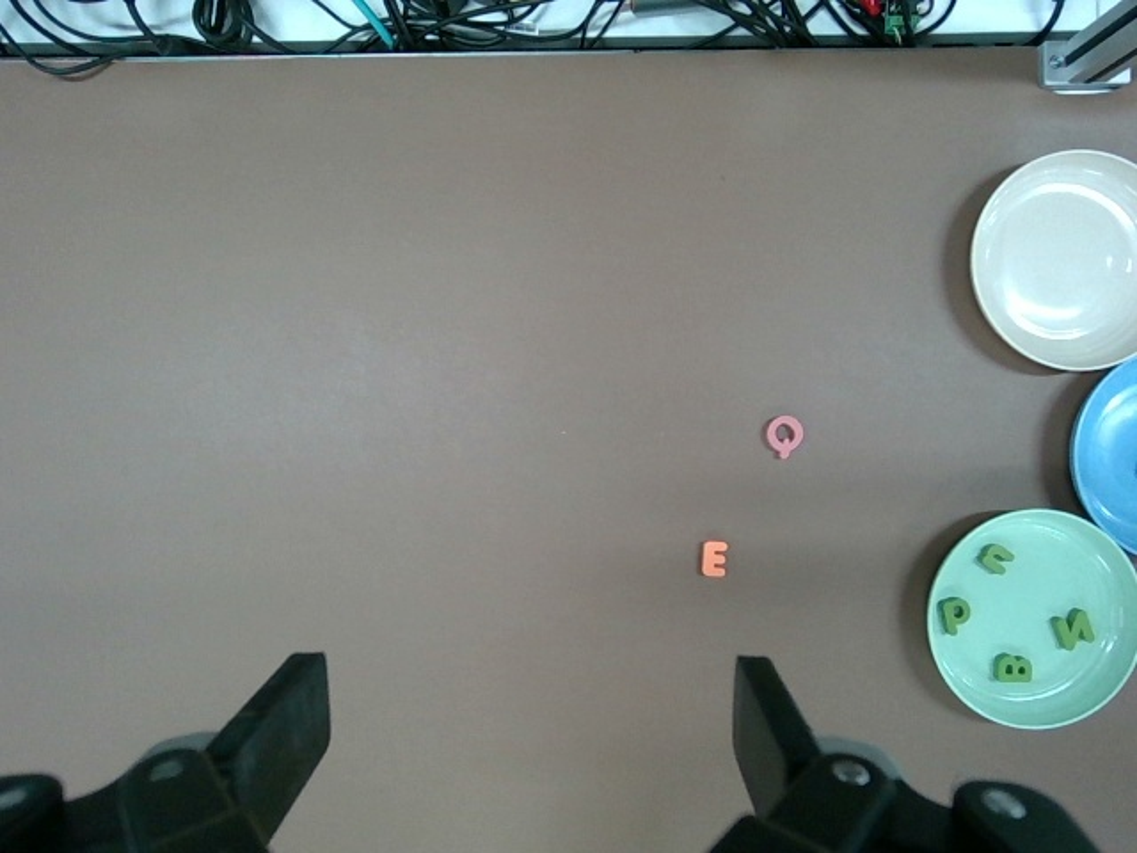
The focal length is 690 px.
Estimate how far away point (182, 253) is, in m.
0.625
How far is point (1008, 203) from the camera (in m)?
0.628
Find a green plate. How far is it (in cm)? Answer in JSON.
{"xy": [1033, 621], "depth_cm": 63.6}
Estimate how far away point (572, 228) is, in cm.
63.2
